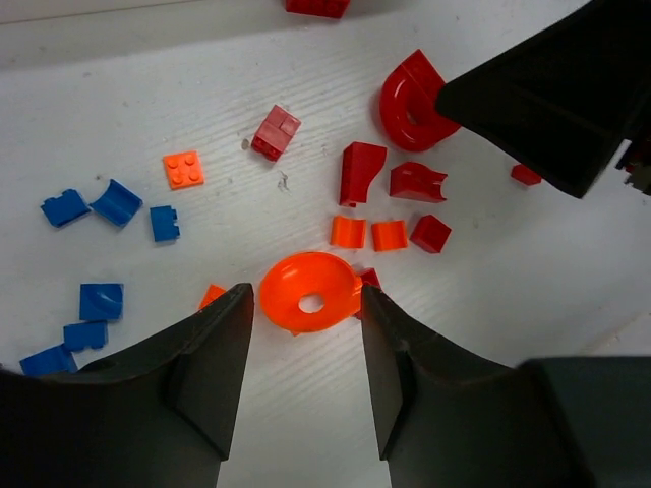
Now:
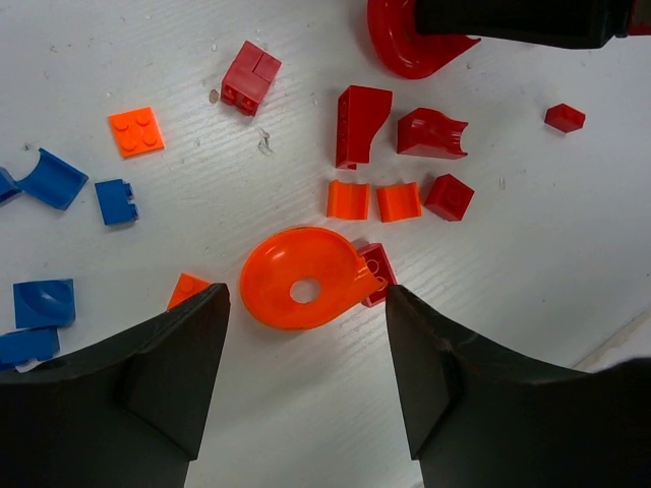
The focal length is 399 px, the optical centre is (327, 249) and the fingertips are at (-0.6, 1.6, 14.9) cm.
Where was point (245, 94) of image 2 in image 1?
[272, 144]
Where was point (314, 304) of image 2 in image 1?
[318, 314]
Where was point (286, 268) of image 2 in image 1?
[296, 284]
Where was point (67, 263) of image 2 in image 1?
[121, 270]
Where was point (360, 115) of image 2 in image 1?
[360, 164]
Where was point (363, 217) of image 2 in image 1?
[360, 246]
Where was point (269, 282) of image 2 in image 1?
[282, 294]
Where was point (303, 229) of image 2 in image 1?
[311, 253]
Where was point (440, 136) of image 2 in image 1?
[425, 184]
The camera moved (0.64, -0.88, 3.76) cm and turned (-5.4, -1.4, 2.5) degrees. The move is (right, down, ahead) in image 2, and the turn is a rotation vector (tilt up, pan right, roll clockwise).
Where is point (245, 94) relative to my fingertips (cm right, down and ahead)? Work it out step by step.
Match in image 1: (272, 144)
Lens distortion: small
Without the rotation = (272, 144) rotated by (5.4, 1.4, -2.5) degrees = (275, 105)
Disparity in x = 275 - 245 = 30 px
Pixels from centre = 275 - 327 = -52 px
Depth = (focal length * move right - pixels from centre * move ahead) / disparity = (399 * 0.64 - (-52) * 3.76) / 30 = (255.36 - (-195.52)) / 30 = 450.88 / 30 = 15.0 cm
Right of the camera = (x - centre x) * depth / focal length = (245 - 327) * 15.0 / 399 = -3.1 cm
Down from the camera = (y - centre y) * depth / focal length = (94 - 249) * 15.0 / 399 = -5.8 cm
From the fingertips = (right, down, depth) - fingertips = (-3.1, -5.8, 15.0) - (-0.6, 1.6, 14.9) = (-2.5, -7.4, 0.1) cm
If I closed now, would that point be between the fingertips? no
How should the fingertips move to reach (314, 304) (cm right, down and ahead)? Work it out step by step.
Match in image 1: (318, 314)
Lens distortion: small
Without the rotation = (318, 314) rotated by (5.4, 1.4, -2.5) degrees = (330, 276)
Disparity in y = 276 - 304 = -28 px
Pixels from centre = 276 - 249 = 27 px
Depth = (focal length * move down - pixels from centre * move ahead) / disparity = (399 * (-0.88) - 27 * 3.76) / (-28) = (-351.12 - 101.52) / (-28) = -452.64 / (-28) = 16.2 cm
Right of the camera = (x - centre x) * depth / focal length = (314 - 327) * 16.2 / 399 = -0.5 cm
Down from the camera = (y - centre y) * depth / focal length = (304 - 249) * 16.2 / 399 = 2.2 cm
From the fingertips = (right, down, depth) - fingertips = (-0.5, 2.2, 16.2) - (-0.6, 1.6, 14.9) = (0.1, 0.6, 1.3) cm
If I closed now, would that point be between the fingertips? maybe
